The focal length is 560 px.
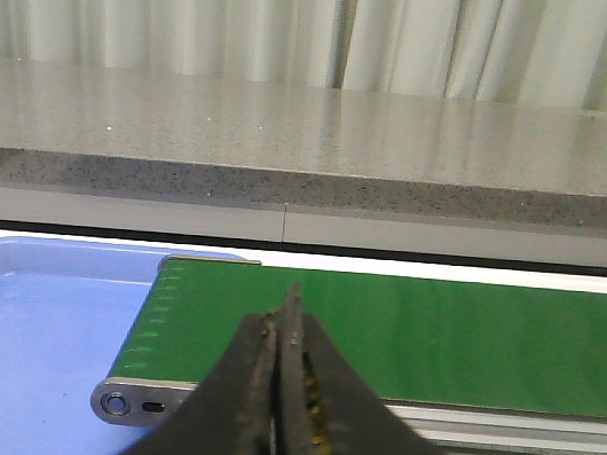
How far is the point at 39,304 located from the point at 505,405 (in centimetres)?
37.3

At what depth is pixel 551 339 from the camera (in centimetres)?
38.5

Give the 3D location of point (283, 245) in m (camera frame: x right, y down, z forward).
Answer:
(-0.023, 0.021, 0.643)

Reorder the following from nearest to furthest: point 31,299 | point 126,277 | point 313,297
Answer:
point 313,297 → point 31,299 → point 126,277

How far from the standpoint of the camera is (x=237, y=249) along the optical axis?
632mm

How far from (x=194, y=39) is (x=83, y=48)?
21.9cm

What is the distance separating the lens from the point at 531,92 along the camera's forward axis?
1171 millimetres

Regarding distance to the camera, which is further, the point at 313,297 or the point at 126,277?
the point at 126,277

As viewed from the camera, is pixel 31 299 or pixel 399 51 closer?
pixel 31 299

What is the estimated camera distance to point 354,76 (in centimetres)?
114.0

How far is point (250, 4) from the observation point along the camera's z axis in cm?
105.2

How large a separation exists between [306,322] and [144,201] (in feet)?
1.748

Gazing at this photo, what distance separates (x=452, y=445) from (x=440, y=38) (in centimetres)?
95.0

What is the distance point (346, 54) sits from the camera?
112.4cm

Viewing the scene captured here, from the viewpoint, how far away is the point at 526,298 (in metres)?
0.434

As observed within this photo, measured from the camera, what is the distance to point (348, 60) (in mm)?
1123

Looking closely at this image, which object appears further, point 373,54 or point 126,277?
point 373,54

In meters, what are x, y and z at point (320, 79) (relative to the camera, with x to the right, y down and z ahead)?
(0.033, -0.296, 1.127)

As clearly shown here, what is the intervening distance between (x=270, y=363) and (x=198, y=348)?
0.805 ft

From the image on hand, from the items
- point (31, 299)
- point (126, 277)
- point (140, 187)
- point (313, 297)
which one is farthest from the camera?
point (140, 187)

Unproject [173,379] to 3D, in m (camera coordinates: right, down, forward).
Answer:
(-0.071, 0.083, 0.304)

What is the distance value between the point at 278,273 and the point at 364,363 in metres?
0.119

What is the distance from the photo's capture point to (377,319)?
15.24 inches
